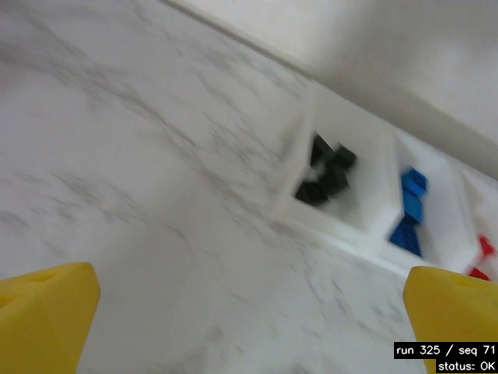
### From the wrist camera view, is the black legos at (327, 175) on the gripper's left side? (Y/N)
N

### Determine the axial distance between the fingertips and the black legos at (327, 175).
11.0 inches

